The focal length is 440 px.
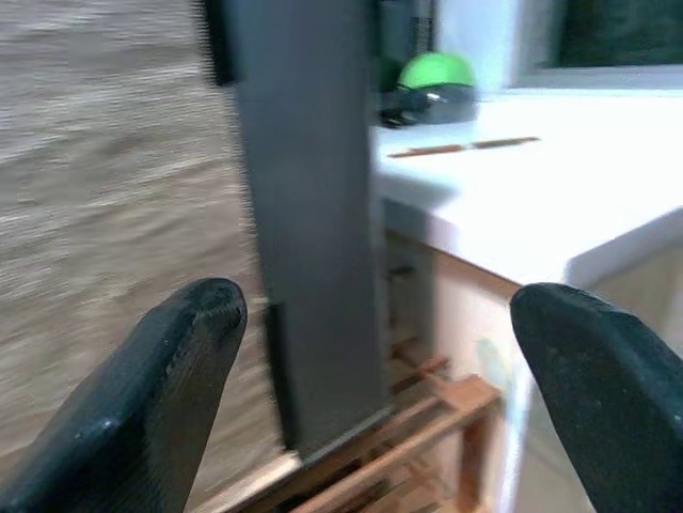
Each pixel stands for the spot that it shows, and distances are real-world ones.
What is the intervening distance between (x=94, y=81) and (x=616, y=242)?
35.8cm

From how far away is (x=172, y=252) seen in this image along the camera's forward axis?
0.212 meters

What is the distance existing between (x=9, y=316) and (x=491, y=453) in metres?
0.412

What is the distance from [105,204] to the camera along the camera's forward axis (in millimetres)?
192

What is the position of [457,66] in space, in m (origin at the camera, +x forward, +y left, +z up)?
(0.882, -0.228, 0.382)

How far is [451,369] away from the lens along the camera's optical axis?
45.6 cm

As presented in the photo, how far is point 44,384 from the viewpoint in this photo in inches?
8.00

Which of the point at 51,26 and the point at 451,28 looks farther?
the point at 451,28

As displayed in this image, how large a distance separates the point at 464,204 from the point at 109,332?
31.9cm

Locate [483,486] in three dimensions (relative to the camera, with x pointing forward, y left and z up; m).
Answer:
(0.456, -0.146, -0.244)

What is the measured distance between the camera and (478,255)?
0.392m

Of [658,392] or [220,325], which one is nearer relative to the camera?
[658,392]

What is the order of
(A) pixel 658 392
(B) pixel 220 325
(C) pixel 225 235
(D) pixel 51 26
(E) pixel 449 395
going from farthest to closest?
(E) pixel 449 395, (C) pixel 225 235, (D) pixel 51 26, (B) pixel 220 325, (A) pixel 658 392

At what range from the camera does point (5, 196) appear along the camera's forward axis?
0.175m

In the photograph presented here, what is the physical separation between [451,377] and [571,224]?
0.650 feet

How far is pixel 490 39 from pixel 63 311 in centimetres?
93.7

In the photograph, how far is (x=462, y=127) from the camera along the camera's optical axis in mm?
758

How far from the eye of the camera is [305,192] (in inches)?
9.41

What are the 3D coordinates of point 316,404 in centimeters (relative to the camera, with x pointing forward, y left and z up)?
(29.2, 1.9, -10.0)

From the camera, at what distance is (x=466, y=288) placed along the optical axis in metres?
0.415

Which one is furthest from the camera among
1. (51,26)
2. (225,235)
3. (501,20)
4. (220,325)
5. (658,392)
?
(501,20)

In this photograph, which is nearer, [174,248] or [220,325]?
[220,325]

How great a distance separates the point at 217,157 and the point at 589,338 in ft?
0.592
